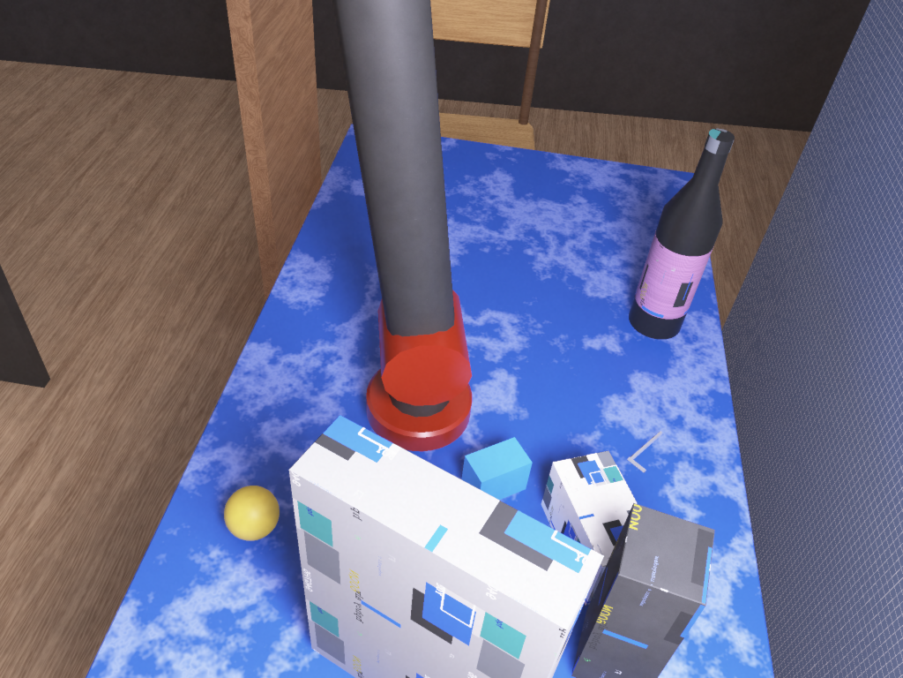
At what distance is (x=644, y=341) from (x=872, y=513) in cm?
35.1

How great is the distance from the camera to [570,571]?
1.616 ft

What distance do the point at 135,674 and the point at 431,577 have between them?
1.221 feet

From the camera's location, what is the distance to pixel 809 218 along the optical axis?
1.276 metres

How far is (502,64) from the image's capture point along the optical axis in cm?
313.8

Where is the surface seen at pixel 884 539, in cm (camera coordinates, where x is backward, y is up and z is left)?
(-90.2, -23.6, -50.8)

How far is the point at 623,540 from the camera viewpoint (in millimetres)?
633

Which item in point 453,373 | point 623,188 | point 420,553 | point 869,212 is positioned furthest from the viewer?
point 623,188

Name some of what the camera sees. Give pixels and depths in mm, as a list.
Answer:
- hex key [641,450]: 936 mm
- bottle [682,245]: 970 mm

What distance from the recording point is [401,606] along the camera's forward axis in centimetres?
57.1

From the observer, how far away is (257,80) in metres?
1.643

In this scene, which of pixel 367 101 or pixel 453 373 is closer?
pixel 367 101

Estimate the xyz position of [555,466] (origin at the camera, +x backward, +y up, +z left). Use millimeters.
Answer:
(-814, -135, -111)

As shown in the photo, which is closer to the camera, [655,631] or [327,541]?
[327,541]

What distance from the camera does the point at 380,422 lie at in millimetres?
902

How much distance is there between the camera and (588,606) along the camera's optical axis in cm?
78.1

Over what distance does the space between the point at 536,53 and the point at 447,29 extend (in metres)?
0.249

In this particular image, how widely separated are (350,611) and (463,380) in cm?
29.5
